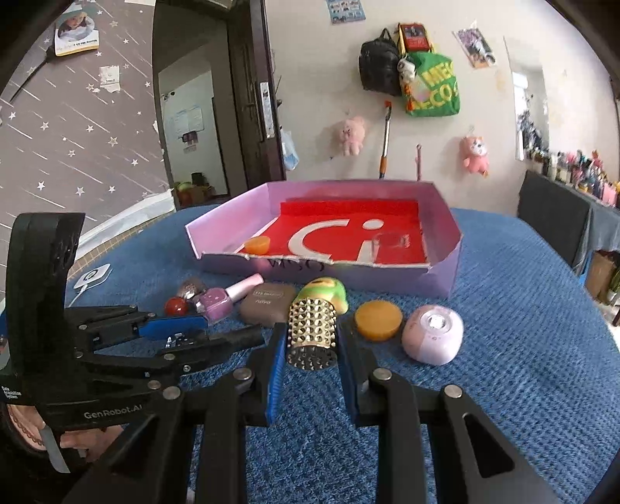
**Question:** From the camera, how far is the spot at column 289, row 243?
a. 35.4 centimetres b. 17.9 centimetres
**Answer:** a. 35.4 centimetres

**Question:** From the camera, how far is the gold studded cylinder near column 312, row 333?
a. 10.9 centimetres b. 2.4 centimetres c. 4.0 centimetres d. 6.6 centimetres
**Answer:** a. 10.9 centimetres

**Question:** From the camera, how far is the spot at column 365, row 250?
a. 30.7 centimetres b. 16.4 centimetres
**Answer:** a. 30.7 centimetres

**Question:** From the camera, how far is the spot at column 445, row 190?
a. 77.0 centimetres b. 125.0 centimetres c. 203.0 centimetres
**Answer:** b. 125.0 centimetres

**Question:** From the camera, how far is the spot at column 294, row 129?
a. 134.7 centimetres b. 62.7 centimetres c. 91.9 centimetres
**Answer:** a. 134.7 centimetres

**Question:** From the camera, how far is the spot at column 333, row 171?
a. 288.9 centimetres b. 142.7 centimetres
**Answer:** b. 142.7 centimetres

